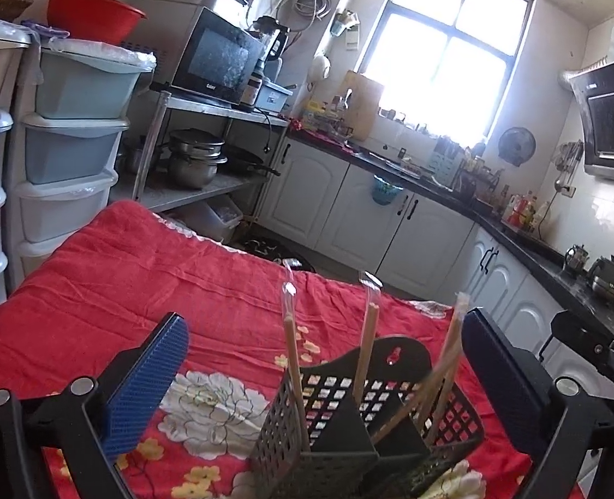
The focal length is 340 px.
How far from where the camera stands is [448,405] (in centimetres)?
27.8

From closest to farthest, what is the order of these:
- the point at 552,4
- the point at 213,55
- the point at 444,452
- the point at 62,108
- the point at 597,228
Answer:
the point at 444,452, the point at 62,108, the point at 213,55, the point at 597,228, the point at 552,4

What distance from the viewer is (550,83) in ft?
6.11

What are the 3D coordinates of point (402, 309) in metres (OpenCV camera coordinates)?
(0.187, 0.120, 0.641)

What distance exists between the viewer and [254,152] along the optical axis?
1.99m

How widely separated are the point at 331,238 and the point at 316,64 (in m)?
1.19

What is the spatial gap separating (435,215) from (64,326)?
1.88 m

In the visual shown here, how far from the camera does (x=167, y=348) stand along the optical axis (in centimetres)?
9.6

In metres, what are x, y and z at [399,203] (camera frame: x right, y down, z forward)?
(0.532, -0.262, 1.874)

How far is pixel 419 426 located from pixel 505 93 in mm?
2591

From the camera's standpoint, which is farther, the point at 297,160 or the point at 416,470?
the point at 297,160

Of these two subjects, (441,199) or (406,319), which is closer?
(406,319)

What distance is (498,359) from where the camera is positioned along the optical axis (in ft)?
0.27

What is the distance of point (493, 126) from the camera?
2095 millimetres

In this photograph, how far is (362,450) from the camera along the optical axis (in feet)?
0.71

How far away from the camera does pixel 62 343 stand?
26.9 cm

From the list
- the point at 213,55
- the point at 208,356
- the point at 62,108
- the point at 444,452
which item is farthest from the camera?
the point at 213,55

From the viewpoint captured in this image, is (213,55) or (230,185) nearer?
(213,55)

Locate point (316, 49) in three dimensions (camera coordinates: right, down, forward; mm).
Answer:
(52, -1324, 1959)

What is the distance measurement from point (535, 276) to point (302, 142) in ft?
4.74

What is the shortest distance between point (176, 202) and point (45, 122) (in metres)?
0.63

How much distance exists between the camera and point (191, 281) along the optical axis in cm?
48.0

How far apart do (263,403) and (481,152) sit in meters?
2.41
